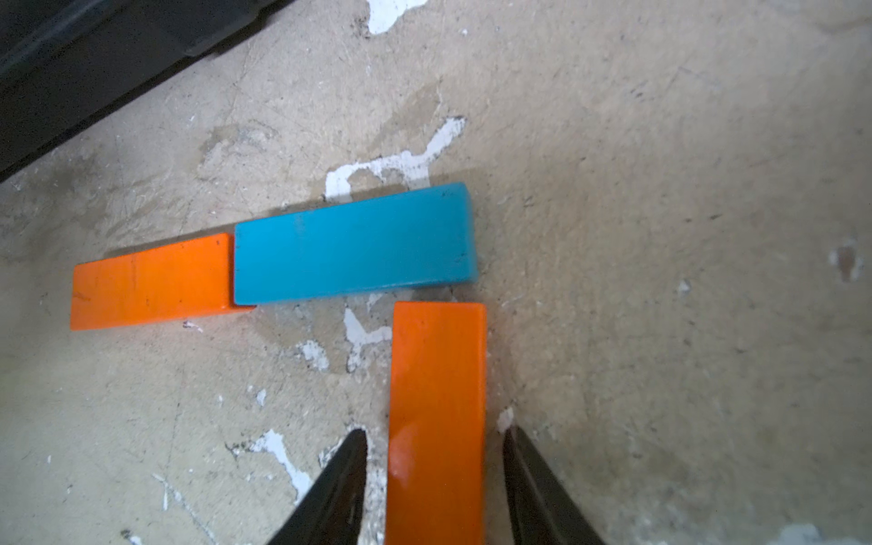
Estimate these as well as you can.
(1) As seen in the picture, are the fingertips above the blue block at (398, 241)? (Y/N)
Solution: N.
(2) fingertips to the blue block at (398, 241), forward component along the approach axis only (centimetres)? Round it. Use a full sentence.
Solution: Looking down the gripper's axis, the fingertips are behind the blue block at (398, 241) by 3 cm.
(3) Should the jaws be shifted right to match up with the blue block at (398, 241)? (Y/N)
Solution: N
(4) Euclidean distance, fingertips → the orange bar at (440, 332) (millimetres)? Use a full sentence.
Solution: The orange bar at (440, 332) lies roughly 34 mm from the fingertips.
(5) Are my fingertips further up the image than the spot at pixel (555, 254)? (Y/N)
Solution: N.
